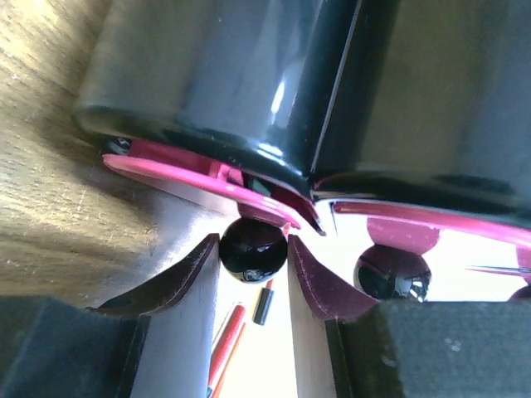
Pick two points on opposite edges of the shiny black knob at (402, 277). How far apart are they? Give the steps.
True span ≈ 2.8 cm
Opposite edges: (356, 266), (428, 284)
Apparent span = √((428 − 356)² + (284 − 266)²) = 74 px
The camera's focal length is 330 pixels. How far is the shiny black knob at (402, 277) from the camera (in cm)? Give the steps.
Depth = focal length × true span / apparent span = 330 × 2.8 / 74 = 12.5 cm
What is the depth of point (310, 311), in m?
0.067
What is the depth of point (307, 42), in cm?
6.1
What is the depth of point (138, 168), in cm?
6.8
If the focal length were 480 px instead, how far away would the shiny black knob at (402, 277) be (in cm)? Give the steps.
Depth = focal length × true span / apparent span = 480 × 2.8 / 74 = 18.2 cm
